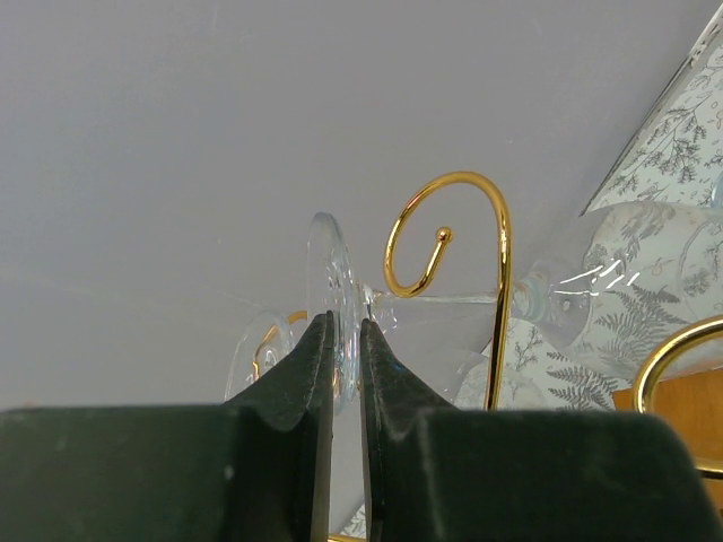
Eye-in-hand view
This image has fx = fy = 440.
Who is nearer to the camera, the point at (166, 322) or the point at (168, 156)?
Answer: Pretty sure it's the point at (168, 156).
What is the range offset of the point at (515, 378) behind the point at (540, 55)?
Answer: 9.7 cm behind.
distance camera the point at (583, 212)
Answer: It's 50.2 cm away.
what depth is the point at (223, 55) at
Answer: Estimated at 30.9 cm.
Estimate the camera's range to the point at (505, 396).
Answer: It's about 49.5 cm away.
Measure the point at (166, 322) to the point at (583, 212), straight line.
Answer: Estimated: 45.7 cm.
